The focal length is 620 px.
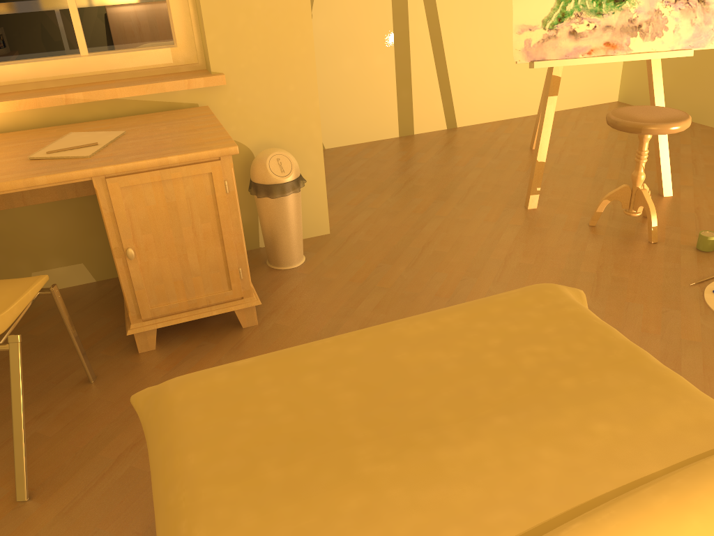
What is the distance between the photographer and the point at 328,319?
242 cm

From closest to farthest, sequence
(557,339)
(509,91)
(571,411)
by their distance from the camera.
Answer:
1. (571,411)
2. (557,339)
3. (509,91)

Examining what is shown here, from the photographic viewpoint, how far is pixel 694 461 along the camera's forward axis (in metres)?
1.13

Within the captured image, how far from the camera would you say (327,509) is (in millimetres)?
1084

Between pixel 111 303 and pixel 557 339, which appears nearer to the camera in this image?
pixel 557 339

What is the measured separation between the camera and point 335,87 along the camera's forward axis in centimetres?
427

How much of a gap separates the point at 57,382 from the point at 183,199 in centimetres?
78

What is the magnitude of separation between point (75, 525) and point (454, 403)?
1059 mm

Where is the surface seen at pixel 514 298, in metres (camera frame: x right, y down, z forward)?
(0.42, 0.08, 1.67)

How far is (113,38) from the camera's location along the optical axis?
257 centimetres

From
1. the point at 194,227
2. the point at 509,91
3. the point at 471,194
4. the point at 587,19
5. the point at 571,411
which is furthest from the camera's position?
the point at 509,91

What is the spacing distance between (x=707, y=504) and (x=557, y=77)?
2.53 metres

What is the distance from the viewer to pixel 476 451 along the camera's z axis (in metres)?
1.19

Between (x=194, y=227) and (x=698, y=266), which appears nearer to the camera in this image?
(x=194, y=227)

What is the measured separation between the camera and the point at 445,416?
128 cm

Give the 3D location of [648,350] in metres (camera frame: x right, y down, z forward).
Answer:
(1.01, 0.28, 2.13)

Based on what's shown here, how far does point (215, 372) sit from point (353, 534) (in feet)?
1.87

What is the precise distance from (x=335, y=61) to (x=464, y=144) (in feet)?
3.47

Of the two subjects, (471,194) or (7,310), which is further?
(471,194)

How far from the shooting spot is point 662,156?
128 inches

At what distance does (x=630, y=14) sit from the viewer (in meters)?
2.97

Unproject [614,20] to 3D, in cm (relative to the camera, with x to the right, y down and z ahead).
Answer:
(124, -119, 297)

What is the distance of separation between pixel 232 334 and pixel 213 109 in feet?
3.28
